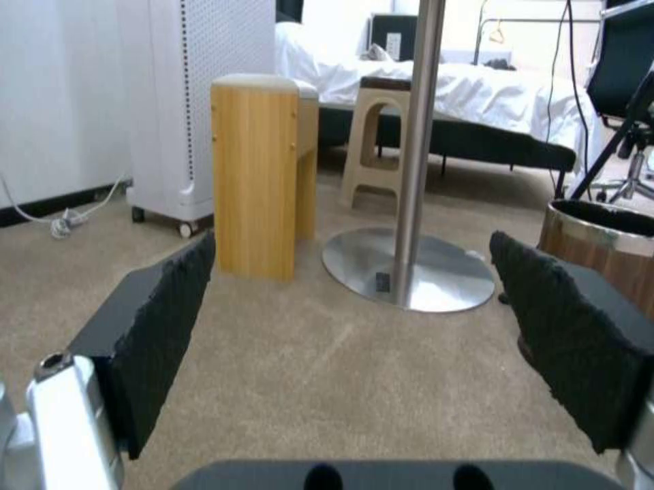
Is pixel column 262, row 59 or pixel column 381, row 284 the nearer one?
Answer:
Pixel column 381, row 284.
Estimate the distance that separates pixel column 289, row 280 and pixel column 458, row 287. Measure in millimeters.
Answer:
532 millimeters.
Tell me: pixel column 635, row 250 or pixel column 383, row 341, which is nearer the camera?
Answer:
Pixel column 635, row 250.
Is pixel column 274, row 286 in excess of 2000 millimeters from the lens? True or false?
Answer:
False.
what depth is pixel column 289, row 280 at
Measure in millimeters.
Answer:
982 millimeters.
